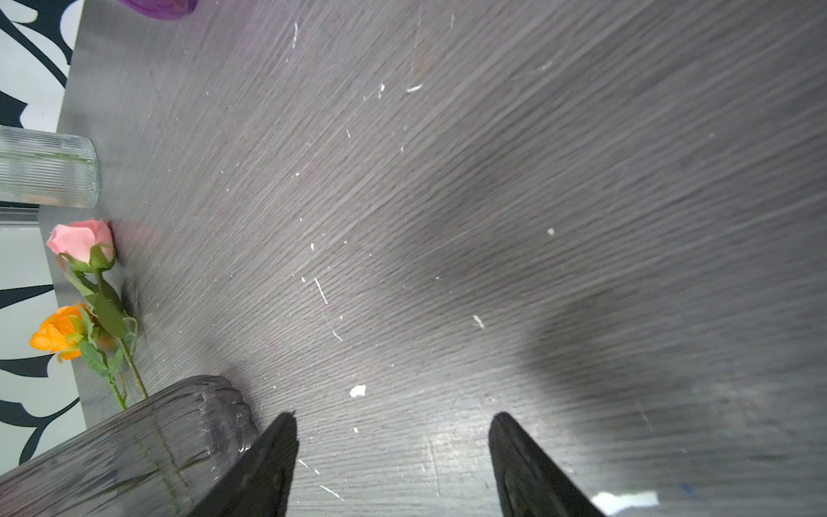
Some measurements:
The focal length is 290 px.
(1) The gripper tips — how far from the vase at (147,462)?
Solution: 7.1 inches
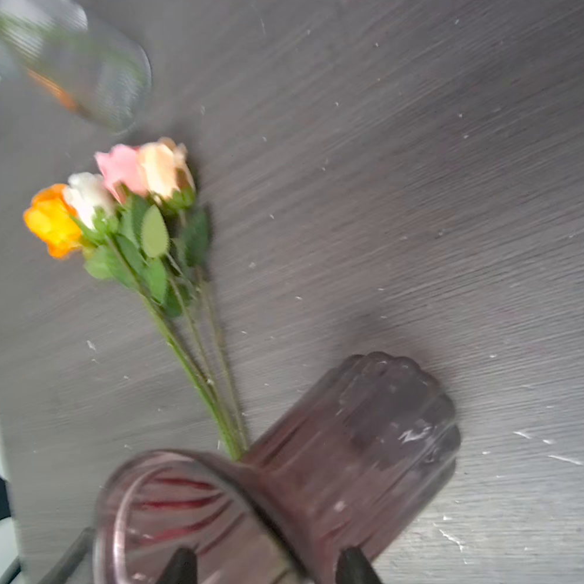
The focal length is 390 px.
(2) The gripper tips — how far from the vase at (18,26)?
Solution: 16.2 inches
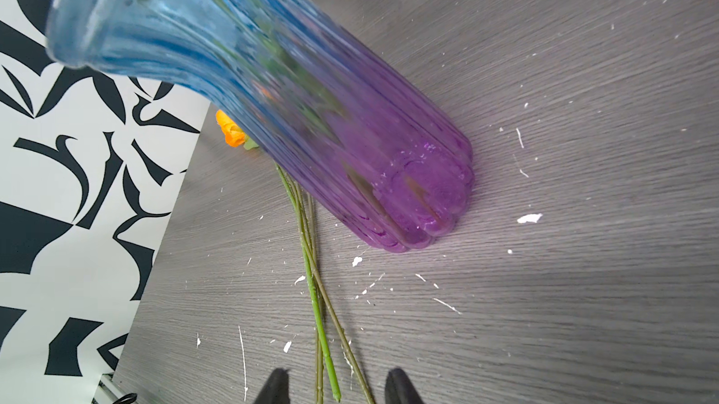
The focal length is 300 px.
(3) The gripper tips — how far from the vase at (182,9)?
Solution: 5.0 inches
